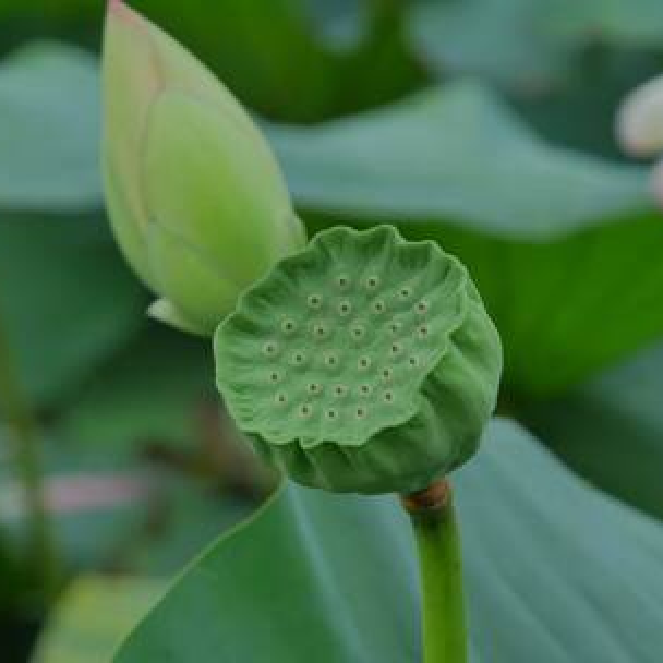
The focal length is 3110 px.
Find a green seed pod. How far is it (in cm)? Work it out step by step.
Pixel: (360, 363)
Edges: (217, 363), (500, 365)
Apparent size = sqrt((500 - 217)^2 + (365 - 363)^2) = 283 px
True size ≈ 8.2 cm
Distance = focal length * true size / apparent size = 3110 * 8.2 / 283 = 90.1 cm
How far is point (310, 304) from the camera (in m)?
0.908
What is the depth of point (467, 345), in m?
0.904
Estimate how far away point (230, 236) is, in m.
0.957
